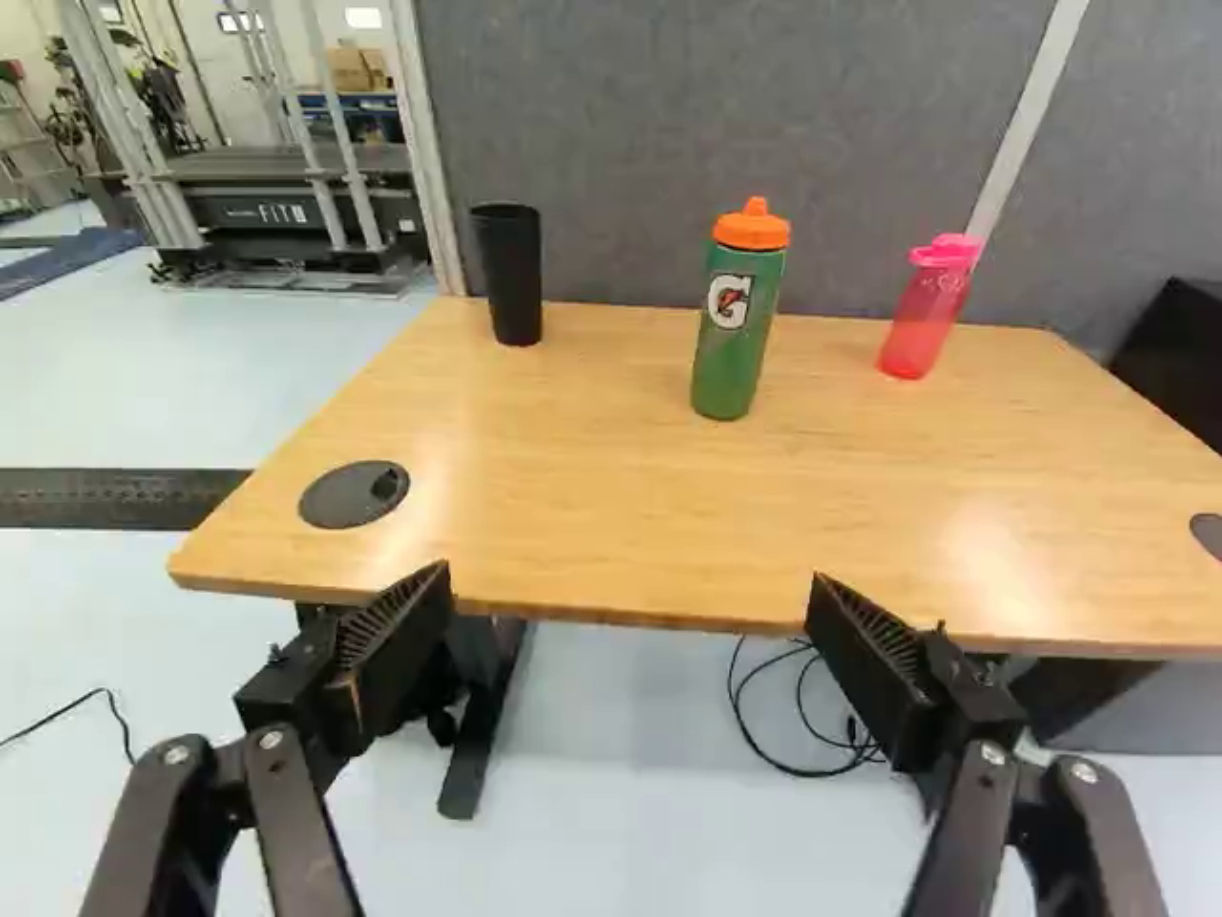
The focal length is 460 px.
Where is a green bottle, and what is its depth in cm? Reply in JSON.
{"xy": [728, 335], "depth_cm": 45.2}
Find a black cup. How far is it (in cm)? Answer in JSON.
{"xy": [508, 274], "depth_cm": 57.1}
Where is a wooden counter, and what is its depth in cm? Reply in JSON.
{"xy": [573, 476], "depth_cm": 43.3}
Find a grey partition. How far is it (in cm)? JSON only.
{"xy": [724, 115], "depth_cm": 62.4}
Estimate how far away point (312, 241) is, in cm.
240.9
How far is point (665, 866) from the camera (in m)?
0.713
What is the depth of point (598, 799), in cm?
77.7
